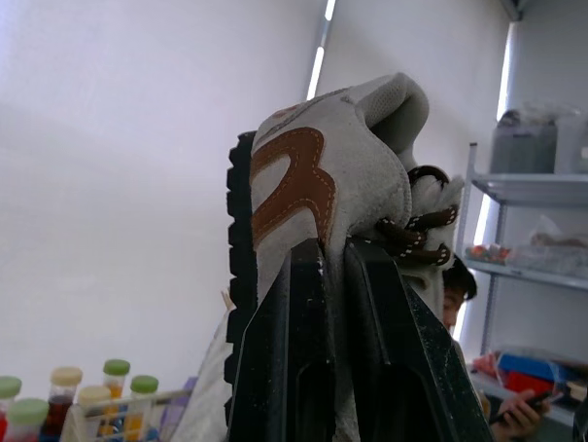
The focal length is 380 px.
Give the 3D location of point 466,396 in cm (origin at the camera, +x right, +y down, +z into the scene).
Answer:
(2.7, 2.7, 5.8)

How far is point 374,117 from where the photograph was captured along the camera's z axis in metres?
0.122

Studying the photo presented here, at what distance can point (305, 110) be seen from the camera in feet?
0.433

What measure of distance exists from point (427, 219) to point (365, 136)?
0.031m

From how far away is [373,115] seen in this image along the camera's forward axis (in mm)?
121

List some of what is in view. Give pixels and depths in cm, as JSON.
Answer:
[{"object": "person", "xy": [514, 410], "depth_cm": 85.2}]

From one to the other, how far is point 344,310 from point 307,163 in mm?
45

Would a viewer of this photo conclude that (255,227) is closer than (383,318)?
No

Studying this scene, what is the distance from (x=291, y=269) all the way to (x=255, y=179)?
2.45 inches

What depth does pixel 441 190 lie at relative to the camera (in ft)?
0.406

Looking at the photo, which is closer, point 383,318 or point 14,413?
point 383,318

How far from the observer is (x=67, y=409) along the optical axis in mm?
443

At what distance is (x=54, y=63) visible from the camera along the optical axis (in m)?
0.697

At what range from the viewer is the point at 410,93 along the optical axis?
12.9 cm

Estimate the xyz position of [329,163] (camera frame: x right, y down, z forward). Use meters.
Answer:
(0.010, -0.016, 0.105)

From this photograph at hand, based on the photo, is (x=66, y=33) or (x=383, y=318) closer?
(x=383, y=318)

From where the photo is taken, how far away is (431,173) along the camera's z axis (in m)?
0.127

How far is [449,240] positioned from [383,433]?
6.6cm
